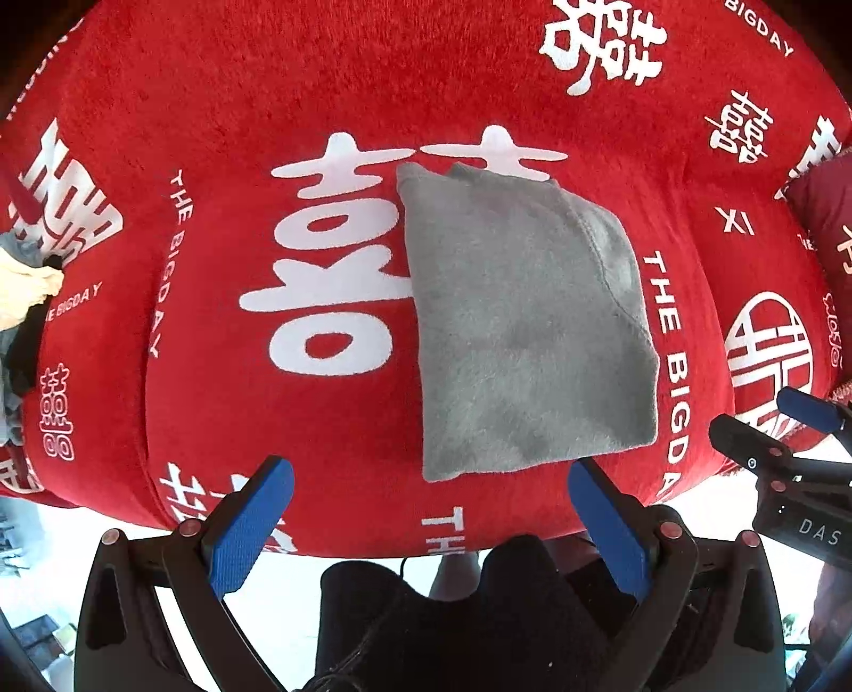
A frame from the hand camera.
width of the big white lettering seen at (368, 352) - 0.06 m
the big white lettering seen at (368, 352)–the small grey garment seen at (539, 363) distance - 0.15 m
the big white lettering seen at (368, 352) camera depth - 0.29 m
